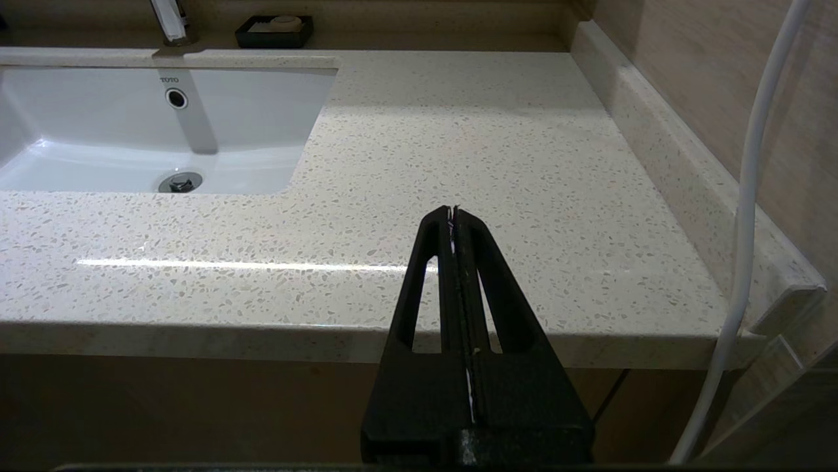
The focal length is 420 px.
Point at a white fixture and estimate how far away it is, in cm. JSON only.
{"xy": [109, 128], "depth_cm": 62.1}
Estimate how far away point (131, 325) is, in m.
0.237
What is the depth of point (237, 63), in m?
0.555
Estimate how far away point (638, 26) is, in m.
0.385
